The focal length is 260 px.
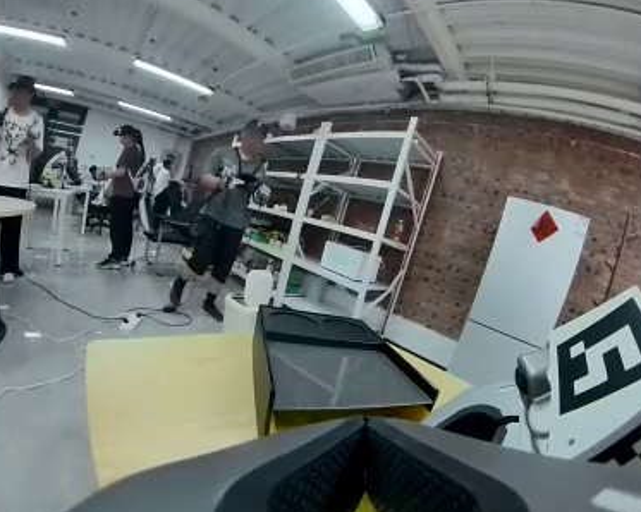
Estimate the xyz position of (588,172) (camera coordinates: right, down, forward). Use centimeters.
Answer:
(795.2, -301.1, 539.1)

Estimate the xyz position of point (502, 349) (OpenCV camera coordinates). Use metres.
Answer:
(4.272, 2.145, 4.900)

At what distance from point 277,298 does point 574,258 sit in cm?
965.0

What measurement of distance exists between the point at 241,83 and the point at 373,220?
11.655 m

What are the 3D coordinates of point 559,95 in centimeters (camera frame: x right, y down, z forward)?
(648.4, -507.1, 511.9)

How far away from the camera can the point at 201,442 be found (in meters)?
0.877

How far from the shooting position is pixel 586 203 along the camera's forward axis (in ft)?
17.662

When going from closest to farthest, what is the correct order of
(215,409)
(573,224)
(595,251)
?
(215,409) → (573,224) → (595,251)

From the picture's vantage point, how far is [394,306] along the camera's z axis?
9.386m

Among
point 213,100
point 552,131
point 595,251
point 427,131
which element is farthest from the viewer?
point 213,100

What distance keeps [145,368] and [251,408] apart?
0.628 meters

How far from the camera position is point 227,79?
1374.2cm

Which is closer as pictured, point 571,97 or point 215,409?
point 215,409

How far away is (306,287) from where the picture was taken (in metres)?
11.039

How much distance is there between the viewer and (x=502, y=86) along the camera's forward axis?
6.268 metres

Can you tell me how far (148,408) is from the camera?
969mm

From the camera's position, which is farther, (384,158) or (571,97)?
(384,158)

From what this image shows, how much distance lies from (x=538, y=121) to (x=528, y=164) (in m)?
1.712

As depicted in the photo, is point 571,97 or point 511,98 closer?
point 571,97

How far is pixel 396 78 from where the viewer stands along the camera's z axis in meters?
8.487

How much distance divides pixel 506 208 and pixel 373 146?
5124mm

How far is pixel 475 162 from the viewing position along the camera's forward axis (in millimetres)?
7966

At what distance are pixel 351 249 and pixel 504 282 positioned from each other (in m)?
4.654
